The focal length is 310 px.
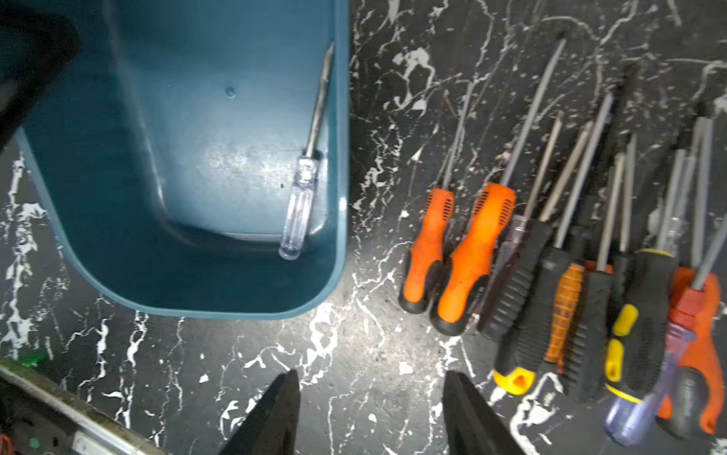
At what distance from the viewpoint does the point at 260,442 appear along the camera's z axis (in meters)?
0.066

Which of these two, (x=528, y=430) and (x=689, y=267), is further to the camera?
(x=528, y=430)

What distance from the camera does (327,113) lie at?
0.699ft

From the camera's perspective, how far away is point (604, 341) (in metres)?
0.182

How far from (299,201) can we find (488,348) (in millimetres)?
175

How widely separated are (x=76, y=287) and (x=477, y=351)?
1.194 feet

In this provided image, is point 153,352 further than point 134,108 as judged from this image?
Yes

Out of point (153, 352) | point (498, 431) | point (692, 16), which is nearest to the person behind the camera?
point (498, 431)

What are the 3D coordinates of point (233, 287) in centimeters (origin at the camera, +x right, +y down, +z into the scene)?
(-8.7, 3.7, 21.1)

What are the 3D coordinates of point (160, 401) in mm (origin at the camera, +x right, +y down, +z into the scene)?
(-191, 151, 300)

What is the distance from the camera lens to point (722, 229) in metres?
0.169

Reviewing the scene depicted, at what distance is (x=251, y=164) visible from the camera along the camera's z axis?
227 mm

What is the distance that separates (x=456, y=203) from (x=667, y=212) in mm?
127

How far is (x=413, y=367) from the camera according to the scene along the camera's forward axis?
246 millimetres

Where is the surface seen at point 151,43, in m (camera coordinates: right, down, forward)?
(-0.137, -0.111, 0.198)

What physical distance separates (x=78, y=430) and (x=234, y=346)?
0.649ft

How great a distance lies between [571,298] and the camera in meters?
0.192

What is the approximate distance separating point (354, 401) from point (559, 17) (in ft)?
0.994

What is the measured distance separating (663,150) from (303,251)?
0.828 feet

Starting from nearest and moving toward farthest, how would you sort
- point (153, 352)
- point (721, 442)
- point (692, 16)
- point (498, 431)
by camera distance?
point (498, 431), point (692, 16), point (721, 442), point (153, 352)

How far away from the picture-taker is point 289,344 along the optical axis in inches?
10.40

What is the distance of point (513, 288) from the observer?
0.178m

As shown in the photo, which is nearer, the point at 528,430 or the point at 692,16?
the point at 692,16
